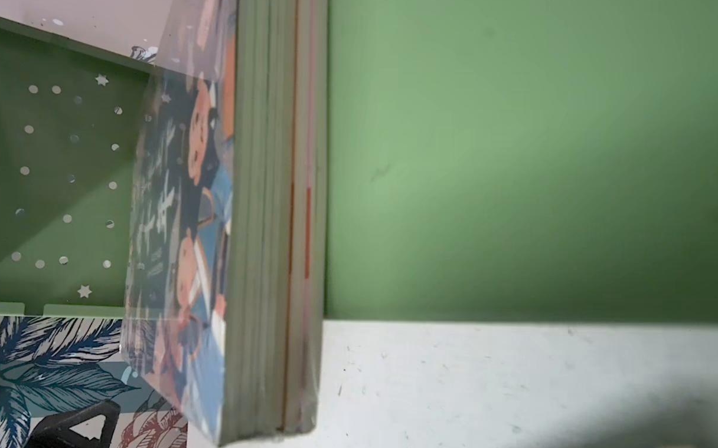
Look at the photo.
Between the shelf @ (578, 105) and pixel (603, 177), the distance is 1.0 centimetres.
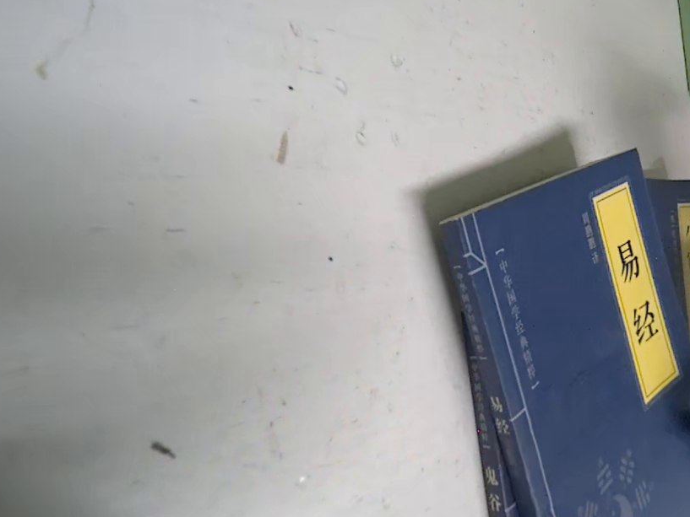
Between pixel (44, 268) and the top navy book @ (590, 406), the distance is 18.1 centimetres.
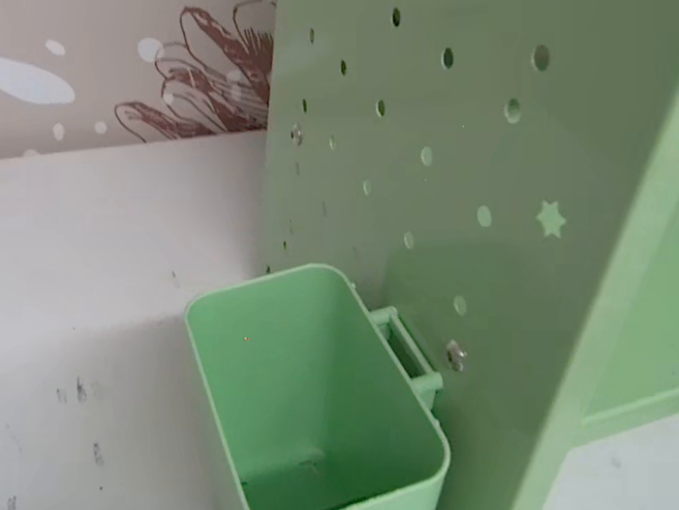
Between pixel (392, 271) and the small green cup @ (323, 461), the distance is 10.6 centimetres.
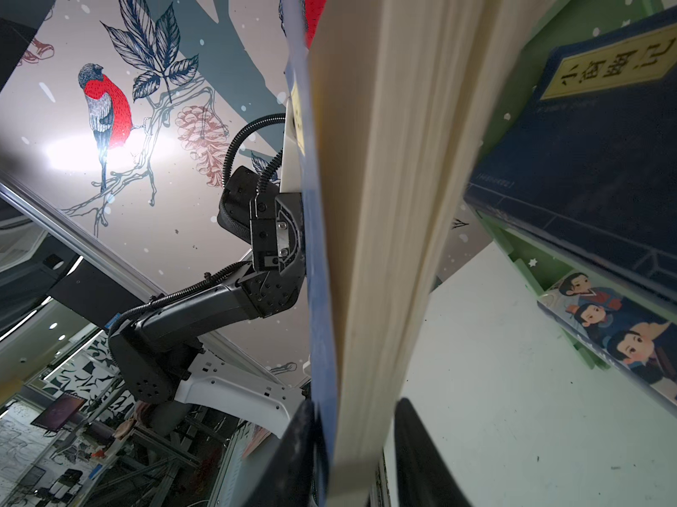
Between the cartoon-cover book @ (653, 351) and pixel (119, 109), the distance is 89.9 centimetres.
